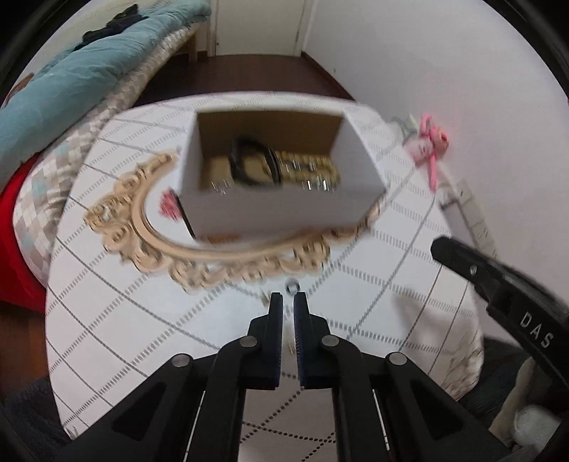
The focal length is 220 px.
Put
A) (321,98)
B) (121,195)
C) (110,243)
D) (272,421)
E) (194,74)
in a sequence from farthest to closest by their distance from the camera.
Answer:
(194,74) → (321,98) → (121,195) → (110,243) → (272,421)

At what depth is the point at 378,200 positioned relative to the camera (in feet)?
0.619

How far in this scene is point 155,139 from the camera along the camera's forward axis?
0.819 feet

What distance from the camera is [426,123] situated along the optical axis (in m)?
0.634

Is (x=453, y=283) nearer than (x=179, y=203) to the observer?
No

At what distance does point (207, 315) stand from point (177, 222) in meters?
0.098

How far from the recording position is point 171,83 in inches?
43.26

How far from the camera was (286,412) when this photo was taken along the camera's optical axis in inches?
5.60

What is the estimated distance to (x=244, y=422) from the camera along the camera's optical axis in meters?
0.132

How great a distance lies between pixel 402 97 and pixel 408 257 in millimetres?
960

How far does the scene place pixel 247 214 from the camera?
17.7cm

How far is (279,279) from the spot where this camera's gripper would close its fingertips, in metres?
0.064

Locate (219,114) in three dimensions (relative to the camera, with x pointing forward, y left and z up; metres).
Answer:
(0.195, 0.071, 0.134)

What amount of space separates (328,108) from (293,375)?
41.0cm

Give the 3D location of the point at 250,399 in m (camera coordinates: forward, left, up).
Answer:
(0.143, 0.029, -0.130)

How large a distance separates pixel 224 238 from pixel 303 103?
0.971 ft

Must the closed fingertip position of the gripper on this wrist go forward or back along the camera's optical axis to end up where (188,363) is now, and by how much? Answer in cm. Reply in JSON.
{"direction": "back", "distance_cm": 7.3}

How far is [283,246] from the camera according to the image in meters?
0.209

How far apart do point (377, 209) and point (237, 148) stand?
18.0cm

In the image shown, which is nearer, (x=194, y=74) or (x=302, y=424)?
(x=302, y=424)

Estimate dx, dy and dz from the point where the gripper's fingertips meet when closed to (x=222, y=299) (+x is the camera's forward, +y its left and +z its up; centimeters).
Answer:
(4.8, 5.5, -1.5)

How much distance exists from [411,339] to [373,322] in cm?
5.4

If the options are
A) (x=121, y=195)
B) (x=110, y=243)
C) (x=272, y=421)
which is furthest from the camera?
(x=121, y=195)

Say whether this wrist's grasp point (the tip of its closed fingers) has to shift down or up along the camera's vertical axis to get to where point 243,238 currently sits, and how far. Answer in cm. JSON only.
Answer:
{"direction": "up", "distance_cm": 3.7}

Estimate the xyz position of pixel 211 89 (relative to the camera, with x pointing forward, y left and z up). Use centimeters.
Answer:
(109.3, 47.9, 98.2)

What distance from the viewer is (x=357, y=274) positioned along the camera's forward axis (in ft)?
0.687
